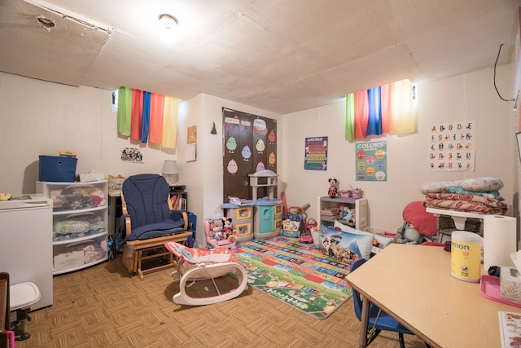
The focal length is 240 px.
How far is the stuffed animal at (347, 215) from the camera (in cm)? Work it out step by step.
Edge pixels: (348, 206), (348, 225)
Physical size ≈ 28.8 cm
Apparent size = 225 - 206 = 19 px
Depth = focal length * physical size / apparent size = 240 * 28.8 / 19 = 363.8 cm
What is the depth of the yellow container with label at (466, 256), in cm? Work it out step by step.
Edge pixels: (467, 231), (465, 281)
Physical size ≈ 22.5 cm
Apparent size = sqrt((467 - 465)^2 + (281 - 231)^2) = 50 px
Depth = focal length * physical size / apparent size = 240 * 22.5 / 50 = 108.0 cm
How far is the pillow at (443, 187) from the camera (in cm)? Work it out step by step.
Edge pixels: (419, 189), (459, 185)
Physical size ≈ 37.9 cm
Apparent size = sqrt((459 - 419)^2 + (189 - 185)^2) = 40 px
Depth = focal length * physical size / apparent size = 240 * 37.9 / 40 = 227.4 cm
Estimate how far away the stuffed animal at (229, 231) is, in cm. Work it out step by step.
Edge pixels: (224, 217), (230, 243)
Physical size ≈ 40.3 cm
Apparent size = sqrt((230 - 224)^2 + (243 - 217)^2) = 27 px
Depth = focal length * physical size / apparent size = 240 * 40.3 / 27 = 358.2 cm
